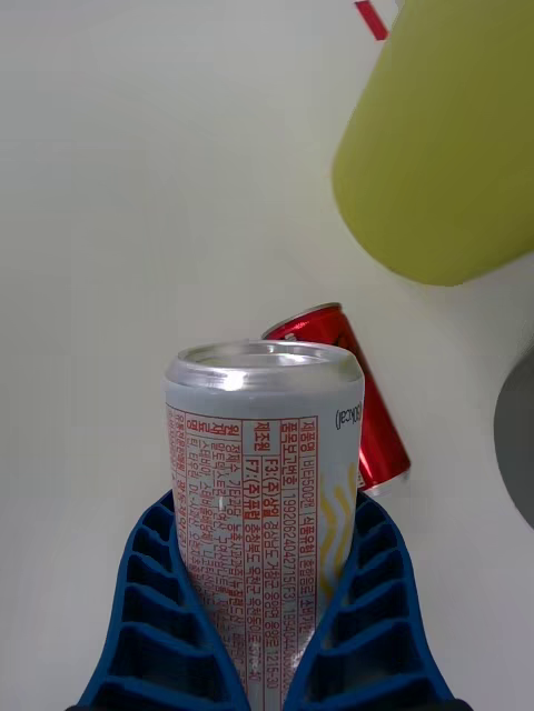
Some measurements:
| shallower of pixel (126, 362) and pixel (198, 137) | pixel (126, 362) |
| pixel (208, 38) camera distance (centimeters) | 33.5 |
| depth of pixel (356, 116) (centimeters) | 29.6 |
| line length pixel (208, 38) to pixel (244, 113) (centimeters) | 7.2 |
